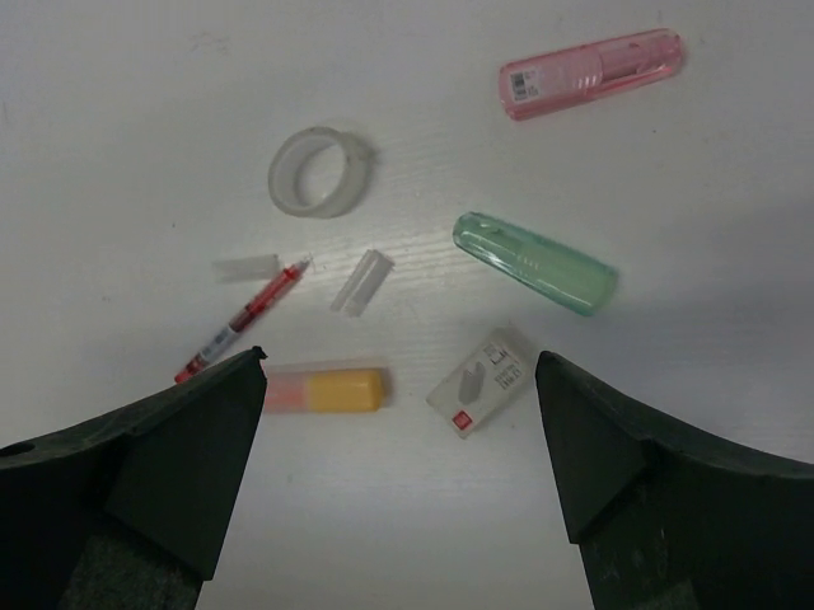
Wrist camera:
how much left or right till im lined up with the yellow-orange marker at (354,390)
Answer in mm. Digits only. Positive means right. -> -30
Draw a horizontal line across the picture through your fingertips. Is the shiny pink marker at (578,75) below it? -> no
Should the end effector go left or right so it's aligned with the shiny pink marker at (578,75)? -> right
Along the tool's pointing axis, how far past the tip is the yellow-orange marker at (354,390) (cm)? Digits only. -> 5.9
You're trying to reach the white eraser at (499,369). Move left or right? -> right
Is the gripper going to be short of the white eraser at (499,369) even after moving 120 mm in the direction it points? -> no
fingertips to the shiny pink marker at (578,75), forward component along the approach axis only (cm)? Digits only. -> 15.5
